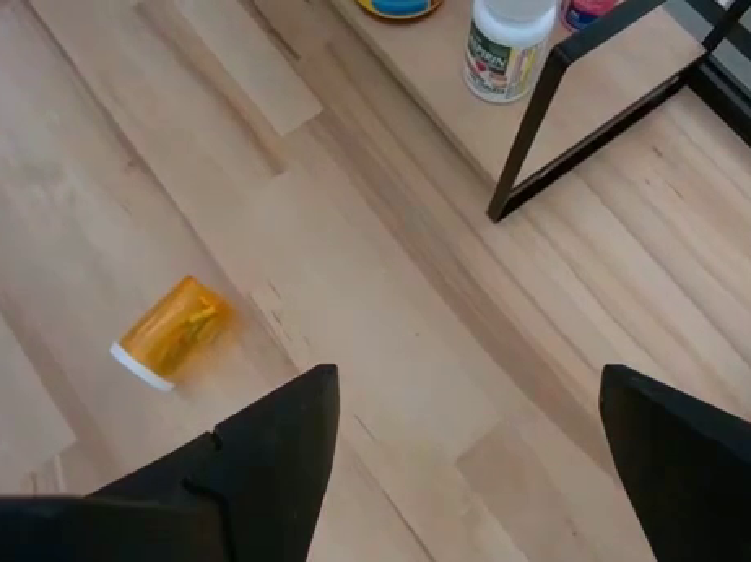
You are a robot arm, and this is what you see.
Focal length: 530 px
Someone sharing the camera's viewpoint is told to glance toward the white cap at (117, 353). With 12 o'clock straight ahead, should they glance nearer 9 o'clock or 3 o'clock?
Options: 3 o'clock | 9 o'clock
9 o'clock

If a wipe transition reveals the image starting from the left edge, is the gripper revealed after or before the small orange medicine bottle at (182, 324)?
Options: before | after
after

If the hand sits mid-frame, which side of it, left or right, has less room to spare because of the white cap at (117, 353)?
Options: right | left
left

